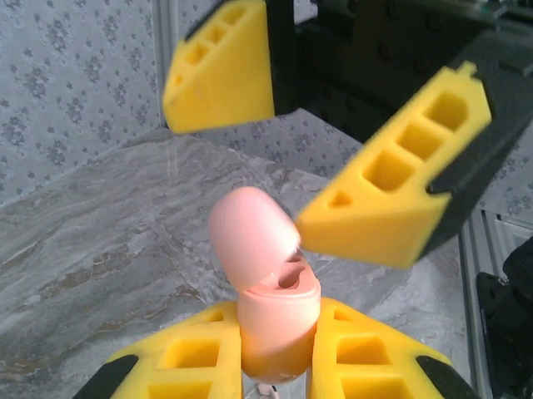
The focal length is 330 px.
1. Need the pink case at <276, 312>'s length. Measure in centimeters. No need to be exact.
5 centimeters
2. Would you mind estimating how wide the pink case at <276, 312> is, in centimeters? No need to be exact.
2 centimeters
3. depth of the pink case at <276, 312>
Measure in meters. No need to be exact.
0.07 meters
